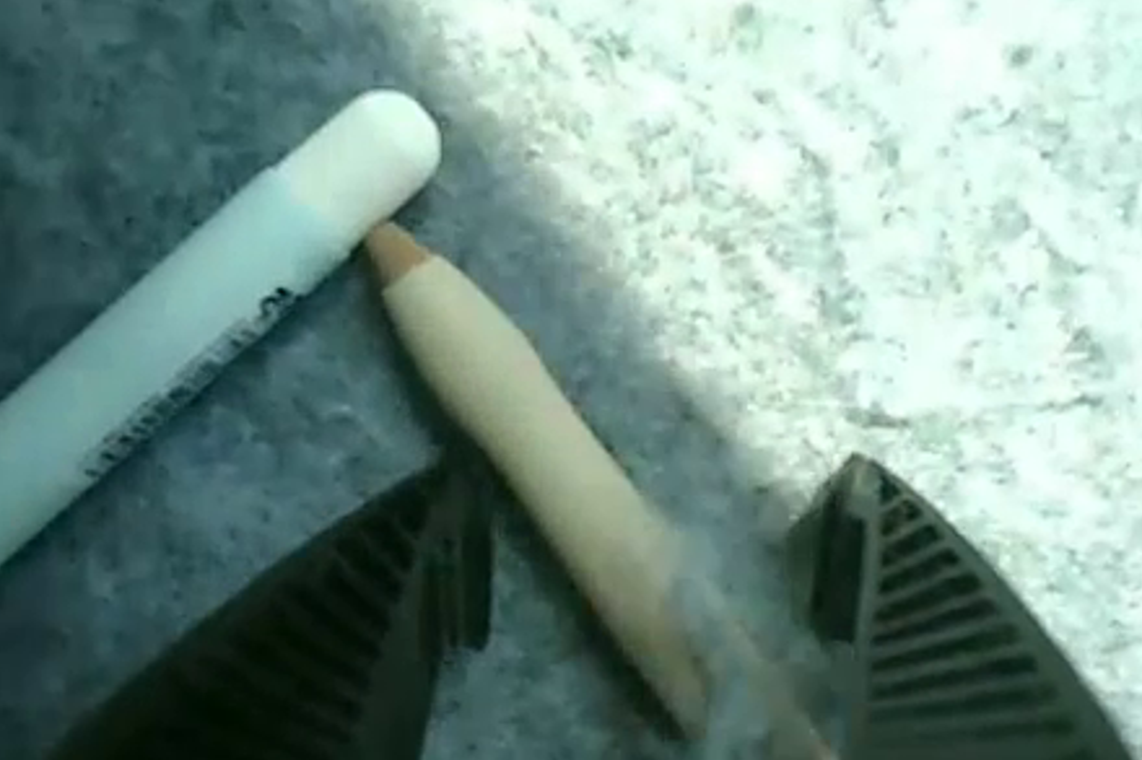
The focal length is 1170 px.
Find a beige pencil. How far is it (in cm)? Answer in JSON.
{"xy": [473, 356], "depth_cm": 11.9}
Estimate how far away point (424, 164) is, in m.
0.118
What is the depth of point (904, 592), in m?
0.100
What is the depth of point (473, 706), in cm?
12.6
